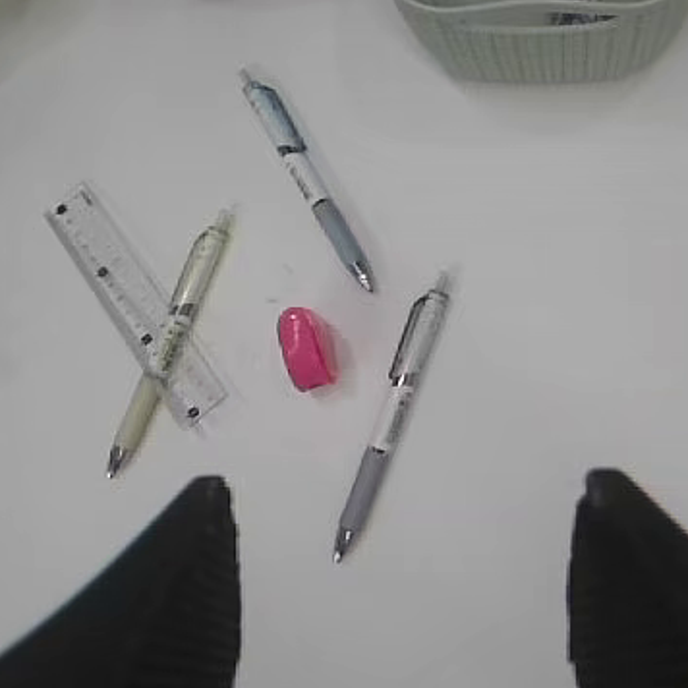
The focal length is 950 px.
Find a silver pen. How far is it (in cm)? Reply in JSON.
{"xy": [424, 327], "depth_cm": 46.9}
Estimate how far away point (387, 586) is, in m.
0.45
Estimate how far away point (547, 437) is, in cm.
45.4
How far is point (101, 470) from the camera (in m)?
0.49
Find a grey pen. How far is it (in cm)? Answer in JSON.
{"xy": [273, 114], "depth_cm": 51.6}
